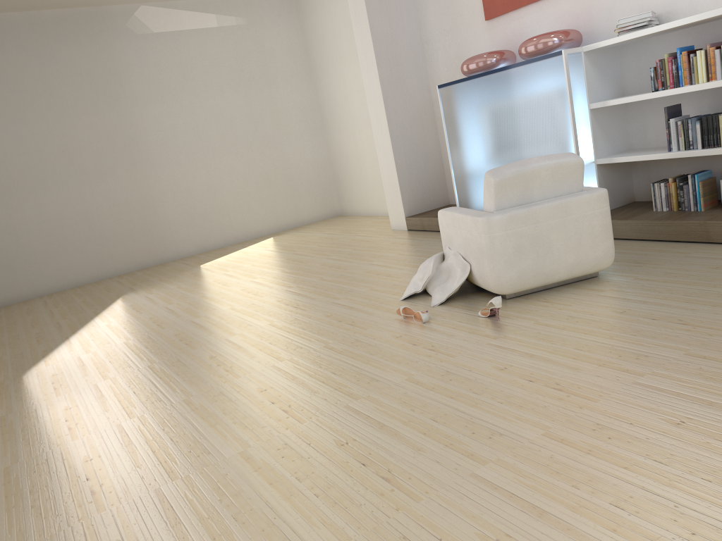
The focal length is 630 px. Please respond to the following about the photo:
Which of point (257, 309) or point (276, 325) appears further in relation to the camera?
point (257, 309)

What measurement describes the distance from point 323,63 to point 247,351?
21.8ft

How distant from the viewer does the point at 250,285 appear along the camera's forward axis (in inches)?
245

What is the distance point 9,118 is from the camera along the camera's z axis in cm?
799

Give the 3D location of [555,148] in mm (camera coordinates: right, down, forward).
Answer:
(1671, -1049, 5359)

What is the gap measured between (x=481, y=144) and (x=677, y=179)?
189 centimetres

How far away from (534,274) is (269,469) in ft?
7.24

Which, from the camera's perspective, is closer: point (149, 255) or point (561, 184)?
point (561, 184)

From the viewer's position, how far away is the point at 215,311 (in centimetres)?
541

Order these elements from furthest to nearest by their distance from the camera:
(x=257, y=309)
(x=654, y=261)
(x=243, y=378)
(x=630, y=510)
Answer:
(x=257, y=309), (x=654, y=261), (x=243, y=378), (x=630, y=510)

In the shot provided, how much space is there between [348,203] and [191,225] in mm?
2507

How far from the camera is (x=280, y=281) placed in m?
6.13

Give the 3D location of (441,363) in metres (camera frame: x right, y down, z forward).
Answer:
(0.41, 0.48, 3.23)

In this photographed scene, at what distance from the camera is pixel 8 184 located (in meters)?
8.04

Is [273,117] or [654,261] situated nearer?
[654,261]

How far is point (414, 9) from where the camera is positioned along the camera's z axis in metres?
7.39

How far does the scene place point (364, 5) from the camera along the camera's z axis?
707 cm

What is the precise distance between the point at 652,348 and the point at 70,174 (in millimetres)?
7783

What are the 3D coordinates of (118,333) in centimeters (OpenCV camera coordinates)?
(-207, 54, 534)

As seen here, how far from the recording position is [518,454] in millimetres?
2247

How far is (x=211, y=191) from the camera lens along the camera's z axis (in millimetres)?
9390

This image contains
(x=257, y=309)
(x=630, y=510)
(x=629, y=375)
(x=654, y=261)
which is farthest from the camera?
(x=257, y=309)

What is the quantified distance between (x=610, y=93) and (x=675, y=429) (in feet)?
12.8
